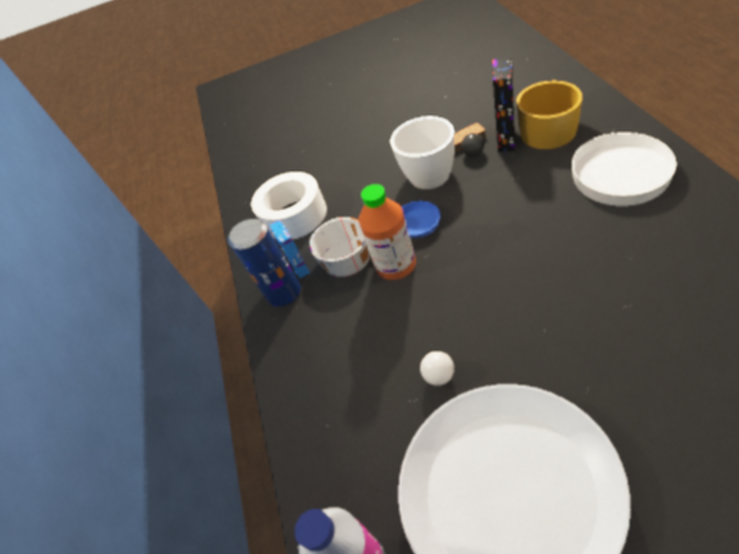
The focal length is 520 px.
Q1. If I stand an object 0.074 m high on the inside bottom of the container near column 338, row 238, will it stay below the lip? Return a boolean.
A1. false

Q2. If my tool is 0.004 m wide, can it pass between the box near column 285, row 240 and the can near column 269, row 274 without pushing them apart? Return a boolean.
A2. true

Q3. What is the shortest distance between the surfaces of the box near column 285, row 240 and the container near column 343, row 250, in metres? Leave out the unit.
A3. 0.017

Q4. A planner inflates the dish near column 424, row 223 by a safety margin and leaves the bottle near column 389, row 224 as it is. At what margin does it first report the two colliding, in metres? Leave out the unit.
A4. 0.016

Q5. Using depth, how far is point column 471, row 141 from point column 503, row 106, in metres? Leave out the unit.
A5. 0.076

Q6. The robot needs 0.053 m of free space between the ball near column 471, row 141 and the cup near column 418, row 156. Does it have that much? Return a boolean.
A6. false

